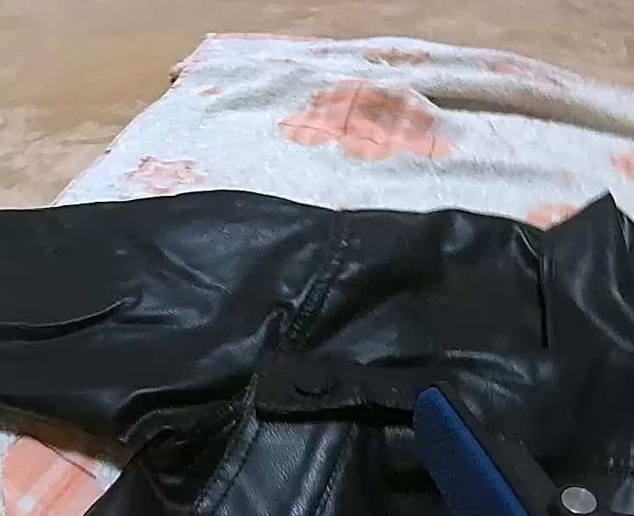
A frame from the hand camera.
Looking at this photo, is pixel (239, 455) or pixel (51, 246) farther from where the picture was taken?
Pixel (51, 246)

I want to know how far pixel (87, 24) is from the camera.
71.6 centimeters

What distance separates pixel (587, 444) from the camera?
19.9 centimeters

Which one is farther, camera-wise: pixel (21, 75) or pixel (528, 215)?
Pixel (21, 75)

